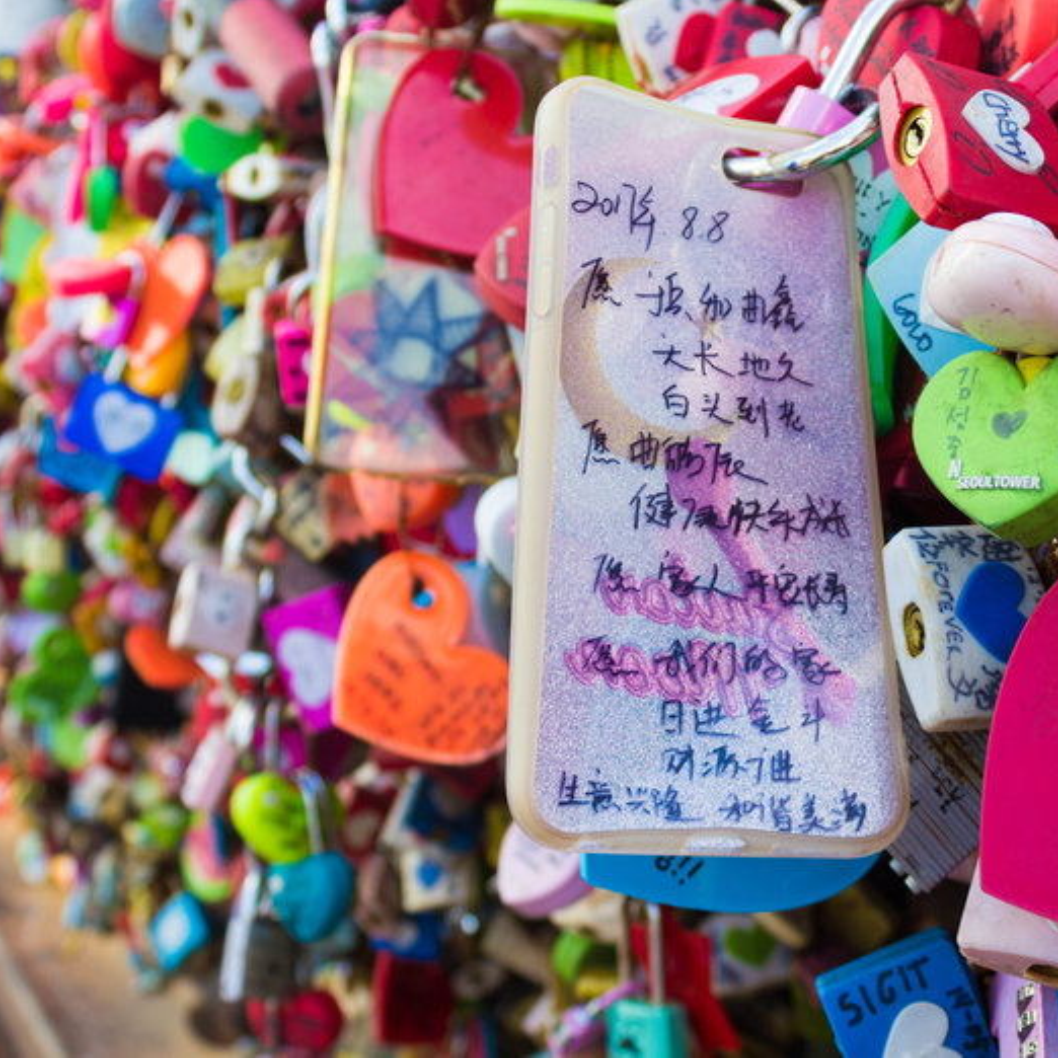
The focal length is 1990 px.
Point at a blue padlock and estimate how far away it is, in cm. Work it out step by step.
Pixel: (724, 880)
Endpoints: (584, 878), (860, 878)
Size in the image = 860 - 584 = 276 px
Actual size ≈ 6.1 cm
Distance from the camera = focal length · actual size / size in the image = 1990 · 6.1 / 276 = 44.0 cm
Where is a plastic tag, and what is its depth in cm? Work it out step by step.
Pixel: (696, 505)
Endpoints: (659, 104), (720, 852)
Size in the image = √((720 - 659)² + (852 - 104)²) = 750 px
Actual size ≈ 14.9 cm
Distance from the camera = focal length · actual size / size in the image = 1990 · 14.9 / 750 = 39.5 cm
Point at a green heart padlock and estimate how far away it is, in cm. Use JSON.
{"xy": [1038, 436], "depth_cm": 35.6}
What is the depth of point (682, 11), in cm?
52.1
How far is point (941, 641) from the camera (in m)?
0.409
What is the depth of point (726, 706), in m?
0.386
